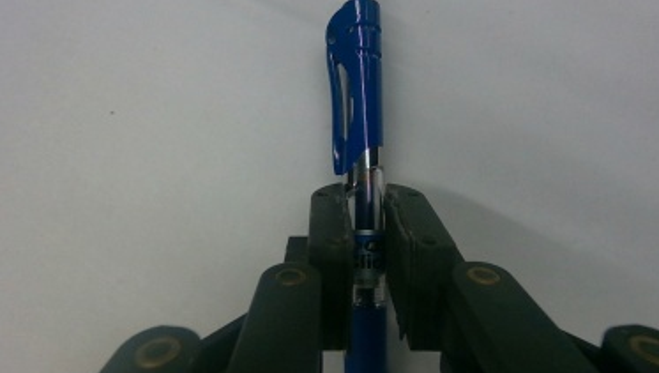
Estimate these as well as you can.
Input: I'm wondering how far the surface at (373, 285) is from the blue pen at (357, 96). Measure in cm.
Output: approx. 4.4 centimetres
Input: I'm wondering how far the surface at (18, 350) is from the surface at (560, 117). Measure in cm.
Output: approx. 19.1 centimetres
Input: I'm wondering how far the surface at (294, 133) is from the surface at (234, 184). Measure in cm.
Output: approx. 2.6 centimetres
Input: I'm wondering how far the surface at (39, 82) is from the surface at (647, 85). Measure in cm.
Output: approx. 20.1 centimetres
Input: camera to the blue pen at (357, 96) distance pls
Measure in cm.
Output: approx. 9.0 centimetres
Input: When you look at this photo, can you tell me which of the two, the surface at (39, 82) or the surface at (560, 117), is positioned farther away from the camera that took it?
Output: the surface at (39, 82)
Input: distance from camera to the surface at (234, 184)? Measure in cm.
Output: approx. 12.5 centimetres
